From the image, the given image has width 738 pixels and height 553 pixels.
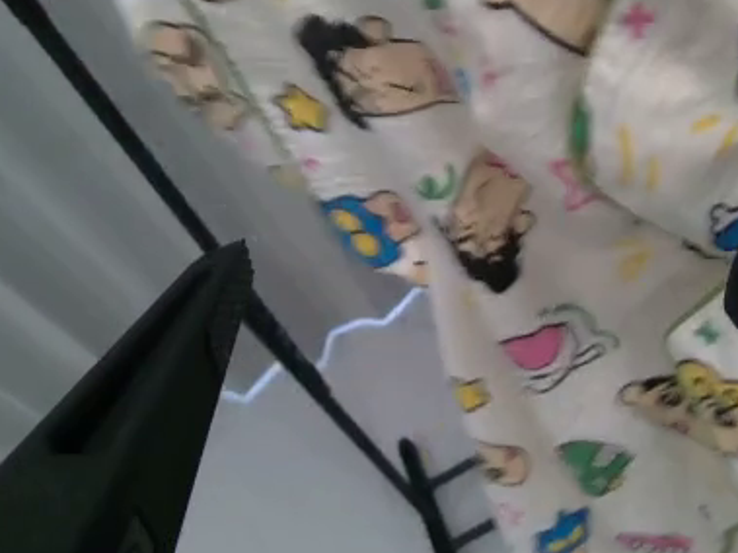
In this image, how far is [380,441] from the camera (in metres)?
1.44

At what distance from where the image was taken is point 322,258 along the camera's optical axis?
153.1 centimetres

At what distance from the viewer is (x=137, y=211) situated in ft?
4.49

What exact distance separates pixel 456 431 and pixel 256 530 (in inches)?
19.34

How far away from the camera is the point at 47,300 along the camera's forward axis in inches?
55.71

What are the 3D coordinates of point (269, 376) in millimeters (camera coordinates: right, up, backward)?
(-257, -267, -1718)

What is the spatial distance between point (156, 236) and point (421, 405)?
27.28 inches

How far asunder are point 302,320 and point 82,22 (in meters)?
0.81

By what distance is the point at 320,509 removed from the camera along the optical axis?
138.1cm

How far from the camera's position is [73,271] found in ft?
4.62

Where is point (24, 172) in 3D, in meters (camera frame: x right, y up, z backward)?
(-0.641, 0.196, -1.259)

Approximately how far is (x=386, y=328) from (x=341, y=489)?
0.44 m

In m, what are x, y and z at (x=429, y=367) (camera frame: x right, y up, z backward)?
(0.149, -0.219, -1.516)

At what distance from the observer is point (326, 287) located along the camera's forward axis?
5.231 feet

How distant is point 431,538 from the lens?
1182mm

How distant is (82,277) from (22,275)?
110 millimetres

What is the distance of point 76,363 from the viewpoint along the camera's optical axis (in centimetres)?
150.8
